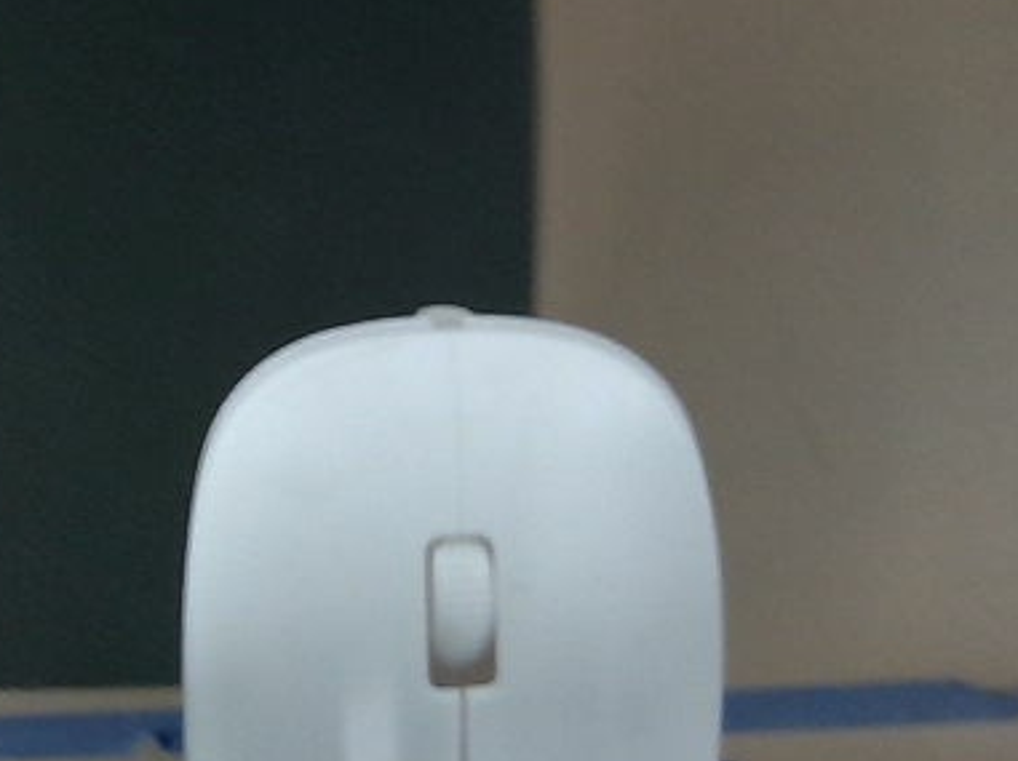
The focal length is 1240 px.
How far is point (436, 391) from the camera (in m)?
0.129
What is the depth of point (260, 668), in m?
0.131
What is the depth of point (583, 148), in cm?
22.2
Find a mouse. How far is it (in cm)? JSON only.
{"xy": [455, 644], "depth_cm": 13.2}
